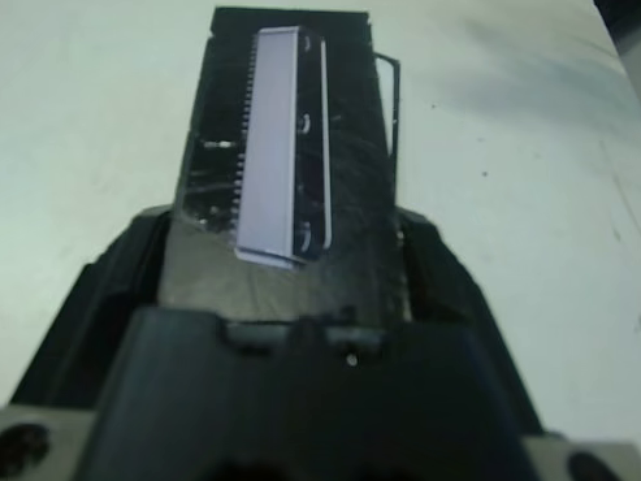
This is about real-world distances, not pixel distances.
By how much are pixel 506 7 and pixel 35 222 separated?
38.1 centimetres

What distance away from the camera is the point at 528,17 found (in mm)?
340

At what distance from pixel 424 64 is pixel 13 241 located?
0.856ft

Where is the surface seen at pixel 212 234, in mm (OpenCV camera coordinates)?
(-28, -2, 96)

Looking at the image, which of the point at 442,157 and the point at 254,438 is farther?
the point at 442,157

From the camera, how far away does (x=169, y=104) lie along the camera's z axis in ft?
0.634

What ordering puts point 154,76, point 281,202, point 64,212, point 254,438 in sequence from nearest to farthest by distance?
point 254,438, point 281,202, point 64,212, point 154,76

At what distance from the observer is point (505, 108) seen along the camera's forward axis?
270 mm

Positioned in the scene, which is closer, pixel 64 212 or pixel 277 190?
pixel 277 190

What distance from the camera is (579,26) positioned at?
355 mm

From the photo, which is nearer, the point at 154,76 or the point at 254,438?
the point at 254,438

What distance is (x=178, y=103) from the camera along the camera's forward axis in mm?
195

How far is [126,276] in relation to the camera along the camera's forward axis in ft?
0.268

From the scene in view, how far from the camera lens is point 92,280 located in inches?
3.17

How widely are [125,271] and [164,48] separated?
0.179 metres

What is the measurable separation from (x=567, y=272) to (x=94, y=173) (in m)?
0.241

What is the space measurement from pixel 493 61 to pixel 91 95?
27.0 cm

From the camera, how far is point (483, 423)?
0.171 ft

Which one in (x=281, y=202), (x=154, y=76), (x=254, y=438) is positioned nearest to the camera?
(x=254, y=438)

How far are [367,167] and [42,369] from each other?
94mm

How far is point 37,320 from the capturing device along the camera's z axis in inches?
5.02

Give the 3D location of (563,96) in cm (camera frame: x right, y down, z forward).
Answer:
(17.3, -10.3, 29.5)

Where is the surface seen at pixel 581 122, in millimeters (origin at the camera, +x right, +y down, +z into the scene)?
(180, -81, 285)
